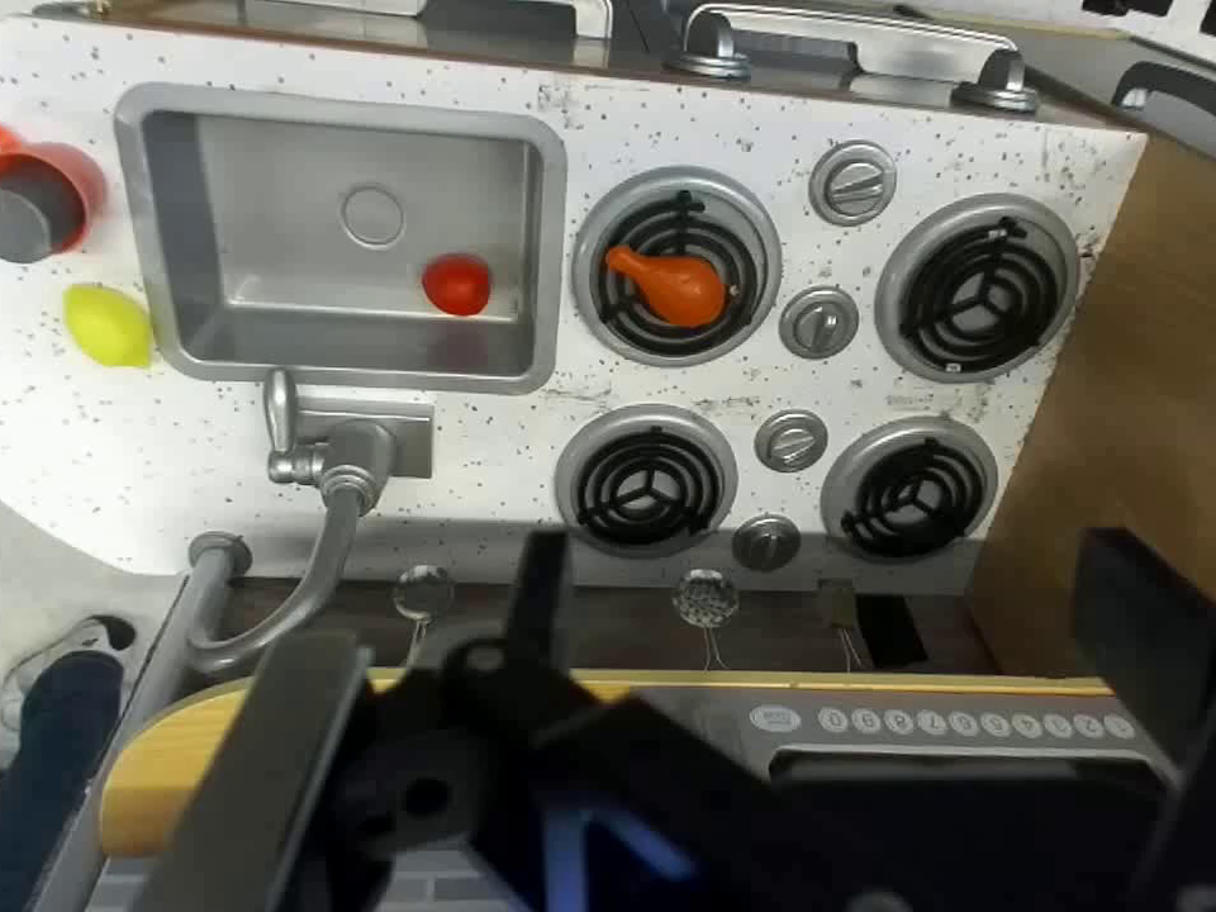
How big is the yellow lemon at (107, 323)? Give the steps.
Physical span ~ 4.6 cm
Edge pixels: (106, 365), (109, 288)
Span in the image = sqrt((109 - 106)**2 + (365 - 288)**2) = 77 px
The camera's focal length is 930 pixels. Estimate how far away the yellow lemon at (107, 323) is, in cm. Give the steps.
Distance = focal length * physical span / span in the image = 930 * 4.6 / 77 = 55.6 cm
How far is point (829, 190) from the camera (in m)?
0.538
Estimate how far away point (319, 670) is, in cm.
10.8
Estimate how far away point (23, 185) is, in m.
0.485
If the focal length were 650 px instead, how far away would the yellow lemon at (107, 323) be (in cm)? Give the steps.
Distance = focal length * physical span / span in the image = 650 * 4.6 / 77 = 38.8 cm
